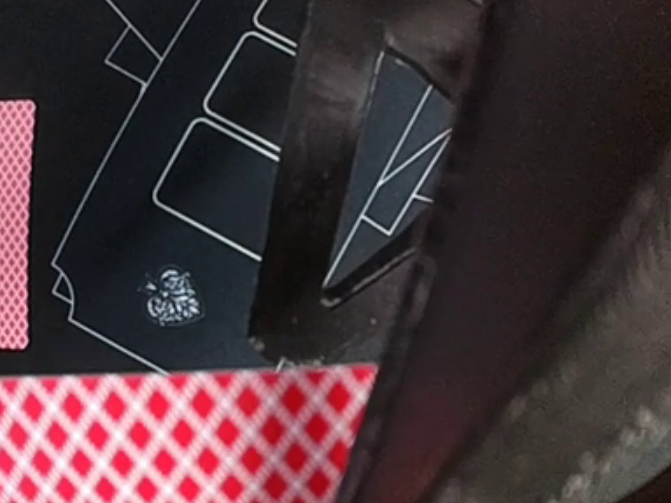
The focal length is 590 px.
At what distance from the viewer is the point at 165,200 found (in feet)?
0.633

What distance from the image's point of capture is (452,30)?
9.4 cm

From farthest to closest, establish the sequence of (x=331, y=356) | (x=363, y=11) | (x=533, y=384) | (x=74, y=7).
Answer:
(x=74, y=7)
(x=331, y=356)
(x=363, y=11)
(x=533, y=384)

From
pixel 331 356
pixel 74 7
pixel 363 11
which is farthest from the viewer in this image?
pixel 74 7

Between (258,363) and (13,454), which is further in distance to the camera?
(258,363)

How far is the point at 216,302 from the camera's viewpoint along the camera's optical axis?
7.72 inches

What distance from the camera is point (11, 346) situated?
0.186 metres

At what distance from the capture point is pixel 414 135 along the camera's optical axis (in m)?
0.204

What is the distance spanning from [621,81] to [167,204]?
0.182 meters

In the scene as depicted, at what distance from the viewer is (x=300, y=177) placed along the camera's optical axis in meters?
0.097

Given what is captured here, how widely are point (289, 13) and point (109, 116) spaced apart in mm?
72

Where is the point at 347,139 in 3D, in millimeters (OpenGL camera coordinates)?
(2, 18, -96)

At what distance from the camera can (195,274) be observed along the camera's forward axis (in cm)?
19.5

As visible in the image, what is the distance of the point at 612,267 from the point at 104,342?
192mm

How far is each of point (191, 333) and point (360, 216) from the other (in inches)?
2.75

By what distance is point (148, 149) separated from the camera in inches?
7.54

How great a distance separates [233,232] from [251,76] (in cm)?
5.4

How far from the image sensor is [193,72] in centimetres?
19.3

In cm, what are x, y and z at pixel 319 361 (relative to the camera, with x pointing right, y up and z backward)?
(-0.3, -2.1, -11.0)

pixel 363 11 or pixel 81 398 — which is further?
pixel 363 11

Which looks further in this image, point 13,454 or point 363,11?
point 363,11

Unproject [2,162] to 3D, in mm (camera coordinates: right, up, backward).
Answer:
(-116, 33, -184)

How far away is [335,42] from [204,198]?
11.4 centimetres
